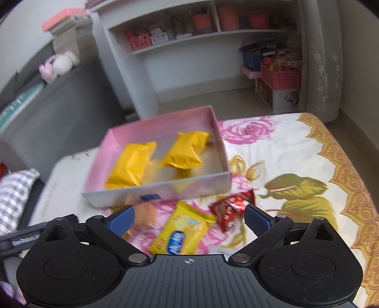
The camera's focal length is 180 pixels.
(1) Say whether the grey sofa at (x=47, y=101) is located less than 0.24 meters from the camera that shot this.
Solution: no
(2) Tell me the distance from the viewpoint to the red wrapper at (x=231, y=207).
Solution: Roughly 0.212 meters from the viewpoint.
(3) the depth at the pink box at (x=163, y=120)?
Solution: Approximately 0.387 meters.
(4) What's the camera's distance to the yellow biscuit pack at (x=183, y=233)?
Solution: I'd estimate 0.213 meters.
(5) what is distance between point (x=55, y=89) and the orange pack at (x=145, y=214)
Solution: About 0.681 meters.
(6) Depth of the orange pack at (x=145, y=214) from the viewer?
Solution: 0.245 meters, roughly.
(7) If you stretched a string from the yellow biscuit pack at (x=183, y=233) straight to the pink box at (x=163, y=120), how long would it be?
Solution: Roughly 0.260 meters in a straight line.
